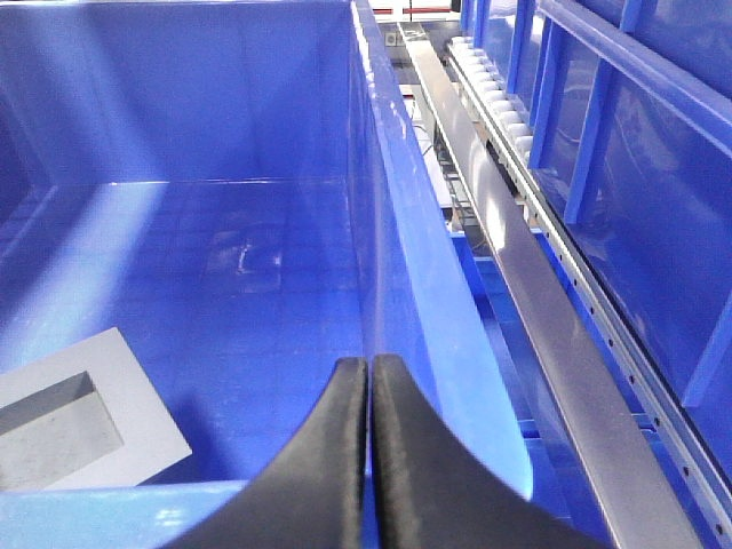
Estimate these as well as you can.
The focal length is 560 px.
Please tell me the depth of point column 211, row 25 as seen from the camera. The depth is 0.481 meters.
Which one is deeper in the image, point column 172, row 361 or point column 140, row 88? Point column 140, row 88 is further away.
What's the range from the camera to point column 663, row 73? Roughly 0.328 meters.
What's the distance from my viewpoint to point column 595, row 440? Point column 595, row 440 sits about 0.294 meters away.
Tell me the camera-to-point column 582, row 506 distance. It's about 0.334 meters away.
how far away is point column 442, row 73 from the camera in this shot Roughly 0.775 meters.
